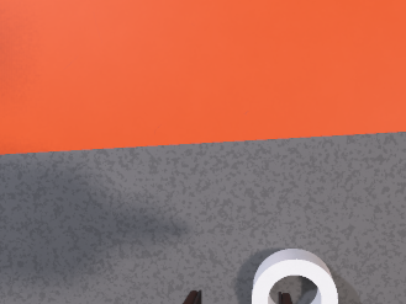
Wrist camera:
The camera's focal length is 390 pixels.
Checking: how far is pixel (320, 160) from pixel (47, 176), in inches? 6.6 inches
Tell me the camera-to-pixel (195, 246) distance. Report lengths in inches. 9.7 inches
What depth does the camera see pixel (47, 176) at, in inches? 10.2 inches
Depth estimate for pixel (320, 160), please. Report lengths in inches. 9.0 inches
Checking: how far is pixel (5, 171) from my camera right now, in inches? 10.4 inches
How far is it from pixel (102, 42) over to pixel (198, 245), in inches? 5.3 inches
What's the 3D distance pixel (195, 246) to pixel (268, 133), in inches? 3.3 inches
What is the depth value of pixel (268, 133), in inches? 9.2 inches
